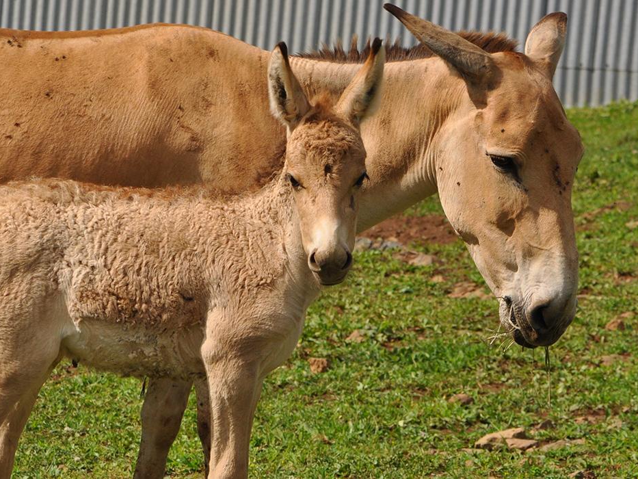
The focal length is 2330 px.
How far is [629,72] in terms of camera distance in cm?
3433

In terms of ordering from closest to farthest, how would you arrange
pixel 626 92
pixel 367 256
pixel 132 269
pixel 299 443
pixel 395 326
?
pixel 132 269 < pixel 299 443 < pixel 395 326 < pixel 367 256 < pixel 626 92

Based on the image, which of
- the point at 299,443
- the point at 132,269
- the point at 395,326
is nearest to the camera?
the point at 132,269

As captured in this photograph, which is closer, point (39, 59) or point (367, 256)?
point (39, 59)

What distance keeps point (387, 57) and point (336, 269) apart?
3.28 m

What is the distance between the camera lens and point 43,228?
10148mm

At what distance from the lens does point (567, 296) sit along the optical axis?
34.2ft

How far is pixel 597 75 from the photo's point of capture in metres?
34.3

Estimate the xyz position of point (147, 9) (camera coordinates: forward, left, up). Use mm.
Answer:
(34890, 2575, 3442)

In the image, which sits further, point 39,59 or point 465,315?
point 465,315

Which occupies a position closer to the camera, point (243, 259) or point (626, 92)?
point (243, 259)

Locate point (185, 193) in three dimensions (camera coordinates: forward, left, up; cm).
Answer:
(1070, 61, 21)

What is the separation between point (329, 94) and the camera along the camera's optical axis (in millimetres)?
11207

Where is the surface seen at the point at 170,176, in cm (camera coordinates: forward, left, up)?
(1142, 73, 31)

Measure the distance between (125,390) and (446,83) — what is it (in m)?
5.66

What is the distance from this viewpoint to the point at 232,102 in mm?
11486

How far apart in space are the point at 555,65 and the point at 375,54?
180cm

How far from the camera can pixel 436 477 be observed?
13776mm

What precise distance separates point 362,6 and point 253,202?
2371cm

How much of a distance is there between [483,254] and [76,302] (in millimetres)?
2181

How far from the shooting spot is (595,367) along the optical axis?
17.8m

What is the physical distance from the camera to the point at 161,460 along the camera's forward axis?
1217cm

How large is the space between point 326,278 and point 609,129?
22.1 meters
